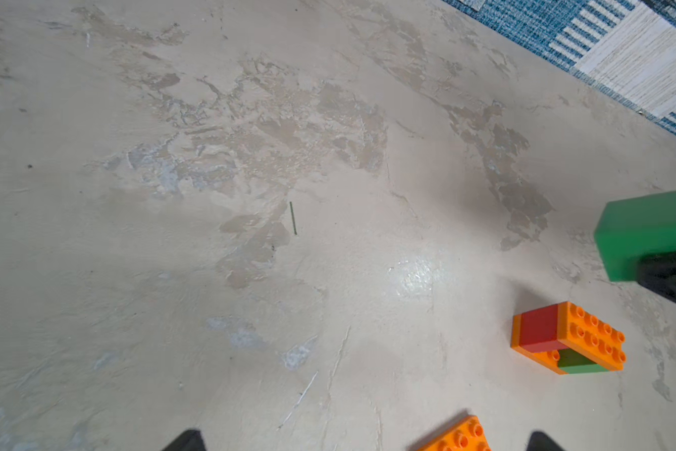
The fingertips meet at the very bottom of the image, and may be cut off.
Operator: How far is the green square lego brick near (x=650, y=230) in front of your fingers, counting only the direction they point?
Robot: Looks like 0.099 m.
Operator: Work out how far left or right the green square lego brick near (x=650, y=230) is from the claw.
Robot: About 0.145 m to the right.
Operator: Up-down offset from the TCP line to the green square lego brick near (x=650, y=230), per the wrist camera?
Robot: That's 0.021 m up, gripper frame.
